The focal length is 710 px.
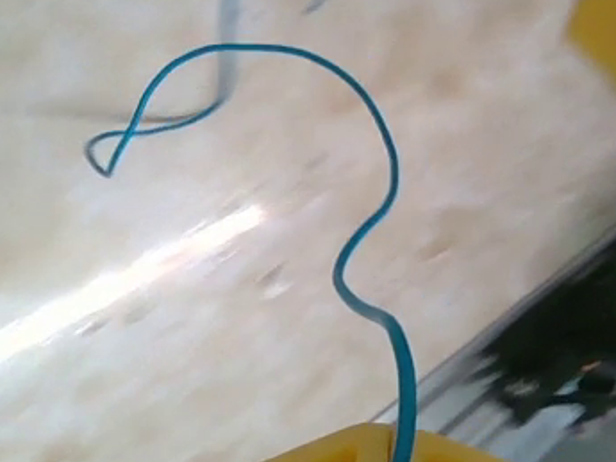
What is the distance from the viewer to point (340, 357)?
349 millimetres

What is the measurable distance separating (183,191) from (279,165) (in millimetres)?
45

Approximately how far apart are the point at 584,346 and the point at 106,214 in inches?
12.72

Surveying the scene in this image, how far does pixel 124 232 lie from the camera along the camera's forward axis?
270mm

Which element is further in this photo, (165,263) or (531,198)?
(531,198)

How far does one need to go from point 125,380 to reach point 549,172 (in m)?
0.272

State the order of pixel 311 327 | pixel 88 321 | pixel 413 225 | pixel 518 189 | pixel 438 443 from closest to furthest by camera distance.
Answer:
pixel 438 443 → pixel 88 321 → pixel 311 327 → pixel 413 225 → pixel 518 189

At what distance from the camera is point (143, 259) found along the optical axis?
0.277 metres

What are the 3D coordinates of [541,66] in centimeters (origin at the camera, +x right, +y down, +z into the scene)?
(13.5, -9.5, 39.0)

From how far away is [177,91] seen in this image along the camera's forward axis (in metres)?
0.269

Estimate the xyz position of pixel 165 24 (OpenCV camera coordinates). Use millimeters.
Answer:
(-52, -76, 260)

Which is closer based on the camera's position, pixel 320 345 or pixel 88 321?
pixel 88 321

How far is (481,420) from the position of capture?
43.1 centimetres

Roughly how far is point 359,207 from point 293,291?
0.051 m

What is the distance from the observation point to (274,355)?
0.325 meters

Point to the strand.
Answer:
(390, 140)

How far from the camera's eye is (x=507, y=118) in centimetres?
38.3

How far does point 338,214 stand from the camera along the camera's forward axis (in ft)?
1.077
